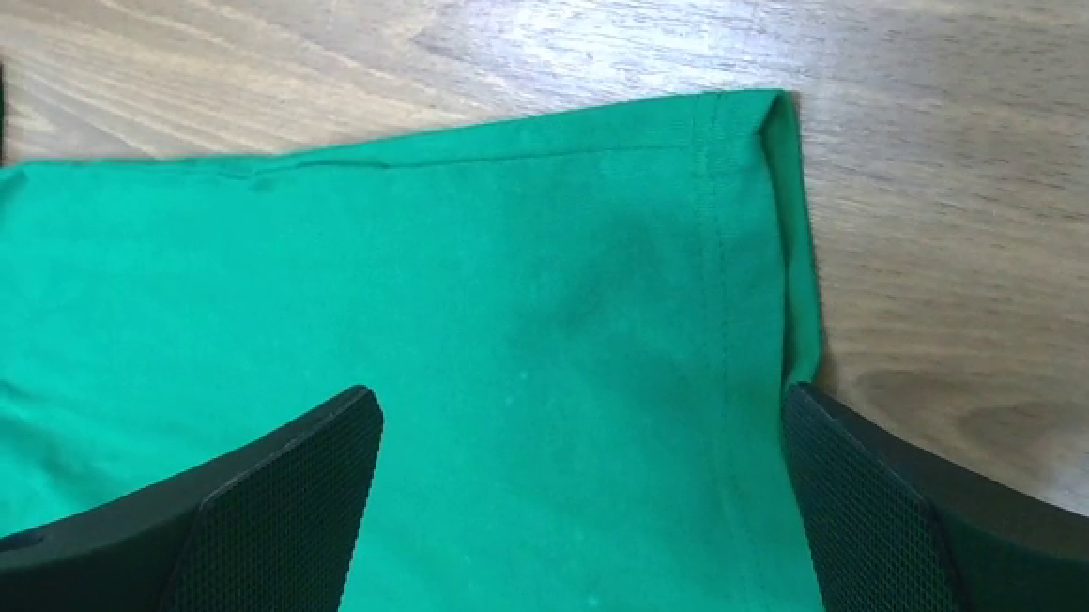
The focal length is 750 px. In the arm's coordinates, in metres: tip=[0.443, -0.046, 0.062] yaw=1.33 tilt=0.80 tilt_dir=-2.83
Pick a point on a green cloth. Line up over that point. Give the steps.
Green cloth: pixel (569, 299)
Where the gripper would land: (660, 353)
Gap right in the picture ~ -0.025 m
Gap up in the picture ~ 0.011 m
Picture right, in the arm's axes = (cos(yaw), sin(yaw)) = (cos(1.33), sin(1.33)) = (0.238, 0.971)
Picture up, in the arm's axes = (-sin(yaw), cos(yaw)) = (-0.971, 0.238)
Move = gap right * picture right + gap up * picture up = -0.025 * (0.238, 0.971) + 0.011 * (-0.971, 0.238) = (-0.017, -0.022) m
Goal = tip + move = (0.443, -0.046) + (-0.017, -0.022) = (0.426, -0.068) m
Length of the move = sqrt((-0.017)**2 + (-0.022)**2) = 0.028 m
Lined up before moving (within 0.02 m)? 0.028 >= 0.02, so no
